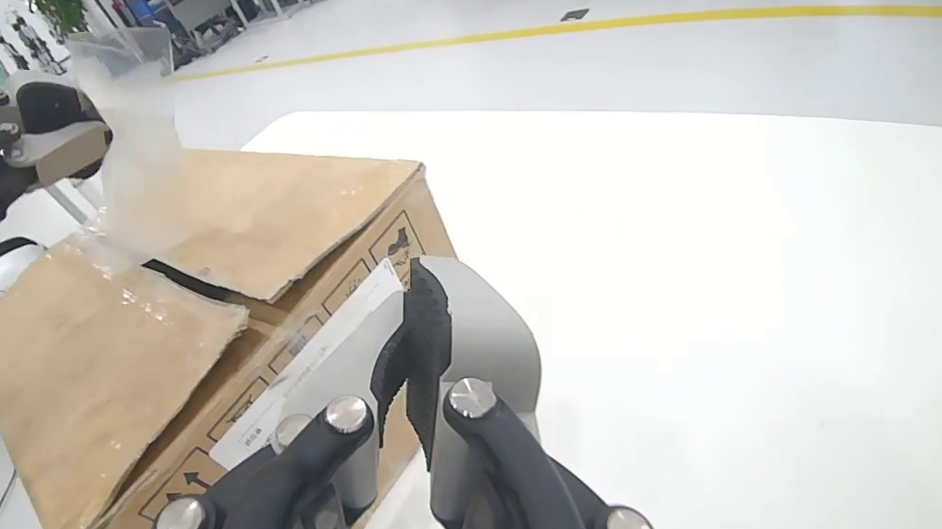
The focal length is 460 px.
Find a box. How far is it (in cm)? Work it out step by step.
Pixel: (114, 383)
Edges: (24, 484), (339, 158)
Apparent size = √((339 − 24)² + (484 − 158)²) = 453 px
Real size ≈ 22.8 cm
Depth = focal length × real size / apparent size = 460 × 22.8 / 453 = 23.2 cm
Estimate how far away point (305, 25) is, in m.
4.100
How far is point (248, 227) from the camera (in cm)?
26.7
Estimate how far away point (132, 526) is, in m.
0.177
